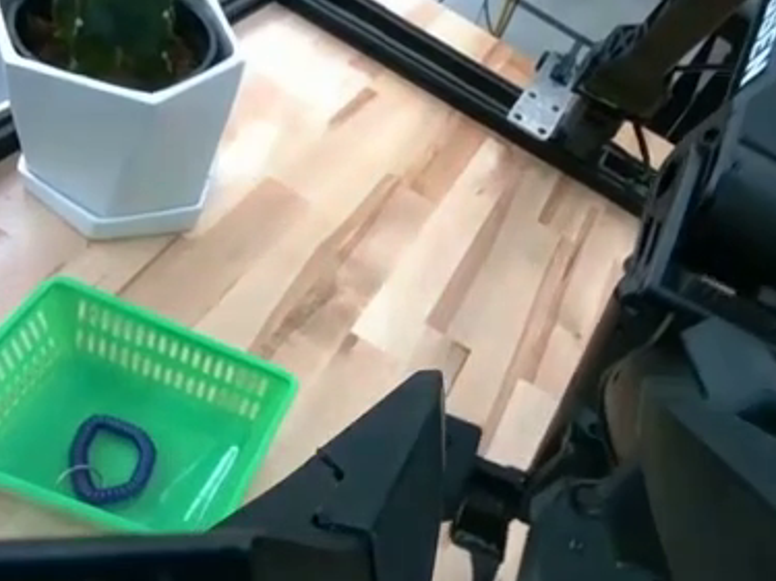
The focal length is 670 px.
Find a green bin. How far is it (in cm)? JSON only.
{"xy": [81, 356], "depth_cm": 40.9}
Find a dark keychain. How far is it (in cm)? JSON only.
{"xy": [123, 495], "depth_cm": 37.1}
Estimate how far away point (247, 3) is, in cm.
68.0
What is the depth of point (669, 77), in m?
0.60
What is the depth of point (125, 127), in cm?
38.9
